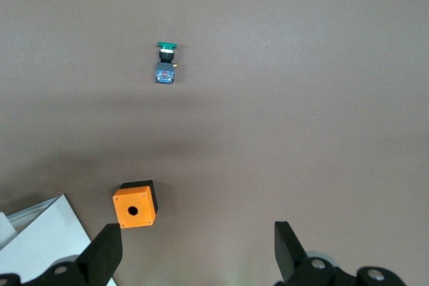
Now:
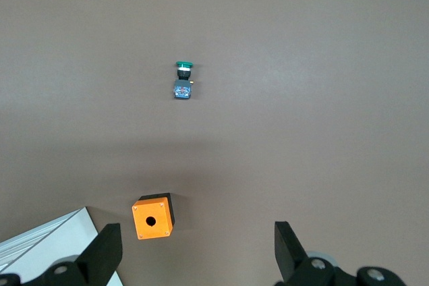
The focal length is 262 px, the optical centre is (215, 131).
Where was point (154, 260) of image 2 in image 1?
[138, 244]
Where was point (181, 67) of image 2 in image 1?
[163, 49]
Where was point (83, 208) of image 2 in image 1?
[62, 195]
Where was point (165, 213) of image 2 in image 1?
[148, 203]
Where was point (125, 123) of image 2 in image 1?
[102, 107]
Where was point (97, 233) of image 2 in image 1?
[77, 220]
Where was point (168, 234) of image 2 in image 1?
[151, 223]
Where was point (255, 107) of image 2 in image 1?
[243, 94]
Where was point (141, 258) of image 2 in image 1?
[125, 242]
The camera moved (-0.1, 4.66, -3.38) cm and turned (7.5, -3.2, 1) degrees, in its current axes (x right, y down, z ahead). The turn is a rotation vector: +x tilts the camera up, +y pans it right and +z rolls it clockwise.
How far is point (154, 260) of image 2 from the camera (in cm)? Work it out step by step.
Match in image 1: (138, 244)
Lens distortion: small
Corrected for the turn = (138, 244) rotated by (-7.5, 3.2, -1) degrees = (151, 287)
Disparity in y = 287 − 260 = 27 px
Pixels from centre = 287 − 131 = 156 px
Depth = (focal length × move down − pixels from centre × move ahead) ÷ disparity = (262 × 4.66 − 156 × (-3.38)) ÷ 27 = (1220.92 − (-527.28)) ÷ 27 = 1748.2 ÷ 27 = 64.7 cm
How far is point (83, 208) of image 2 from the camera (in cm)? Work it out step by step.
Match in image 1: (62, 195)
Lens distortion: small
Corrected for the turn = (62, 195) rotated by (-7.5, 3.2, -1) degrees = (77, 233)
Disparity in y = 233 − 208 = 25 px
Pixels from centre = 233 − 131 = 102 px
Depth = (focal length × move down − pixels from centre × move ahead) ÷ disparity = (262 × 4.66 − 102 × (-3.38)) ÷ 25 = (1220.92 − (-344.76)) ÷ 25 = 1565.68 ÷ 25 = 62.6 cm
